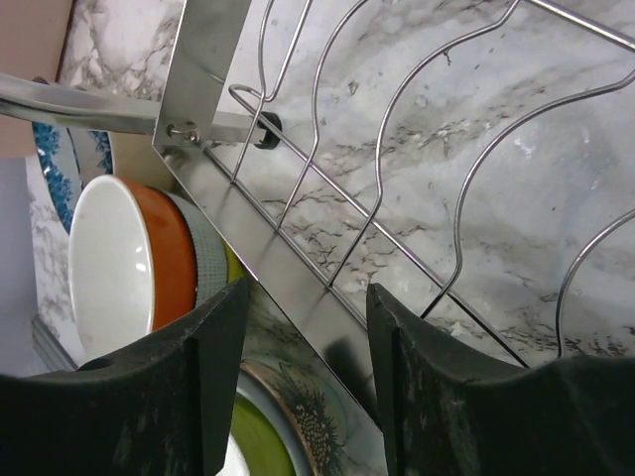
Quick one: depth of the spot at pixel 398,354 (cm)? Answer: 8.6 centimeters
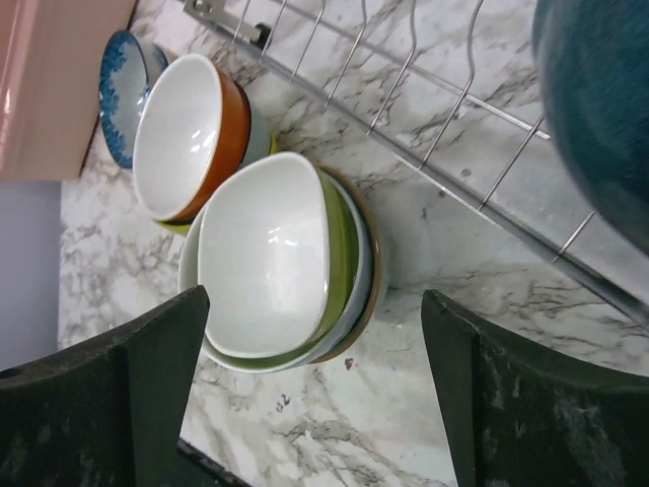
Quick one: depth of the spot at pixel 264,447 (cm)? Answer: 35.1 centimeters
